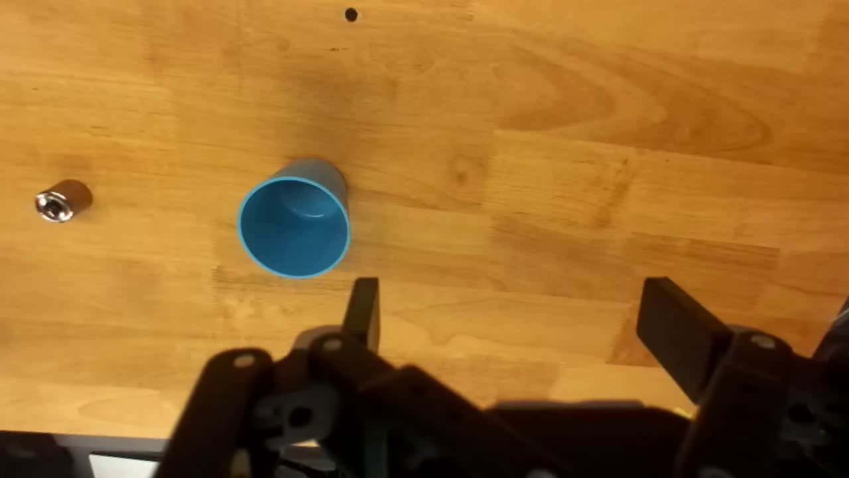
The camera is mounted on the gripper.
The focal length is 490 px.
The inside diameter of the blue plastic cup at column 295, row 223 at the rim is 7.2 centimeters.
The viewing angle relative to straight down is 26°.
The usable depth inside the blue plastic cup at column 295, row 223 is 7.9 centimeters.
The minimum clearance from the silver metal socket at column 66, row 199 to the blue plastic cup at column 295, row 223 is 14.4 centimeters.
